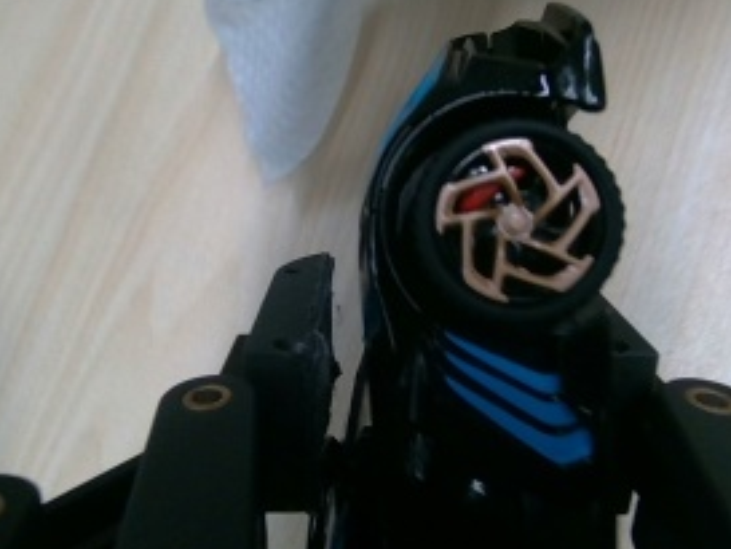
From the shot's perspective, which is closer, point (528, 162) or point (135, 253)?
point (528, 162)

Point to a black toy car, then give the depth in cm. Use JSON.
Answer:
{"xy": [502, 277], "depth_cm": 7.7}

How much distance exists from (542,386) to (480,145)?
3.3cm

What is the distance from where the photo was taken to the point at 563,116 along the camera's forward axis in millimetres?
83

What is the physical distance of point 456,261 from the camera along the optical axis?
0.255ft

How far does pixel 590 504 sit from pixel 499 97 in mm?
56

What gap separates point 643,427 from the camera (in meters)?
0.071

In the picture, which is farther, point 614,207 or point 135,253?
point 135,253

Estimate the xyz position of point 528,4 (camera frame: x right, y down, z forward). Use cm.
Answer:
(3.9, -6.5, 13.6)

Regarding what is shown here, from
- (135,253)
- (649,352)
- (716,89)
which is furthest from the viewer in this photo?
(135,253)

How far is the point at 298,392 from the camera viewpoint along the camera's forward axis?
75 millimetres

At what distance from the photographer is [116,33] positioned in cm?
16.7

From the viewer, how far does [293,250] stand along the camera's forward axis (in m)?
0.142

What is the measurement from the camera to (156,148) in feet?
0.515

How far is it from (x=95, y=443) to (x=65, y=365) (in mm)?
22

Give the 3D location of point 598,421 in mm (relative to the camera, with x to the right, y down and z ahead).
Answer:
(29, 18, 73)

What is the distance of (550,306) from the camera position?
74 millimetres

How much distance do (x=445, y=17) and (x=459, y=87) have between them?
69 mm
